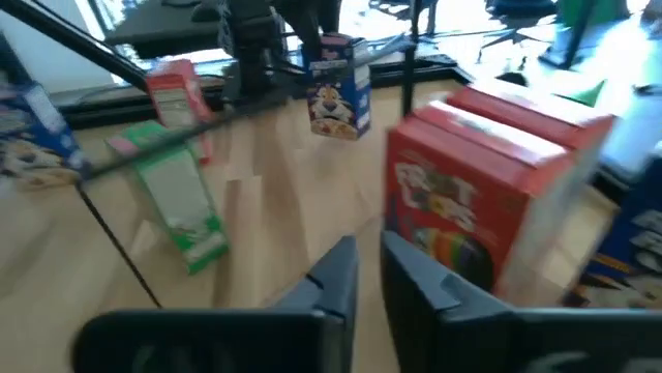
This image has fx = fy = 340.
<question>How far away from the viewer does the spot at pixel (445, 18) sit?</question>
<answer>Roughly 329.4 centimeters</answer>
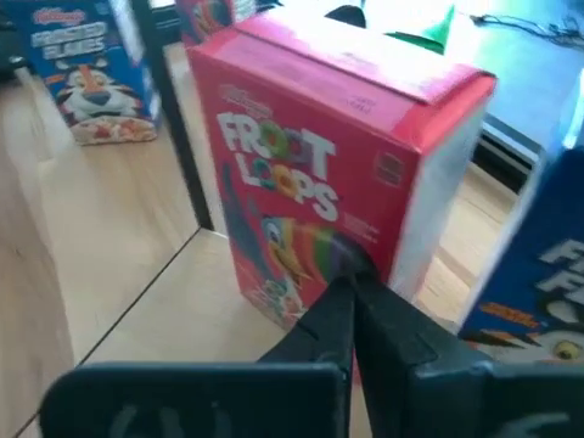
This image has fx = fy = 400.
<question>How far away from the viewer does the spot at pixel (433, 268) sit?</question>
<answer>Roughly 25.9 centimeters</answer>
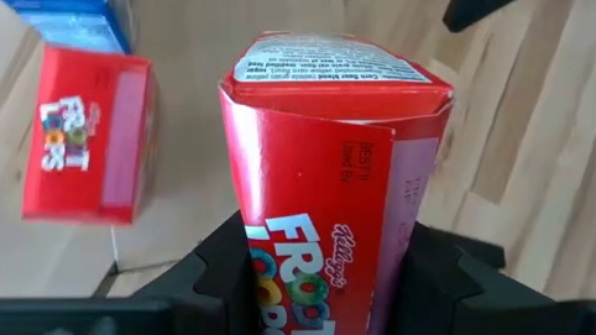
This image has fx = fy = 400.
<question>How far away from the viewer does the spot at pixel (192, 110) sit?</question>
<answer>Roughly 28.4 centimeters</answer>
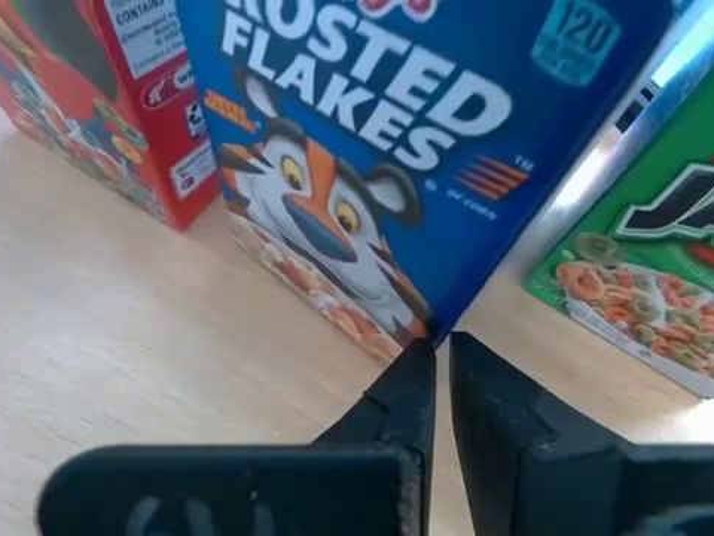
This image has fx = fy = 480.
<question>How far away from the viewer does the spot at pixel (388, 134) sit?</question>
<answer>Roughly 7.0 centimeters</answer>
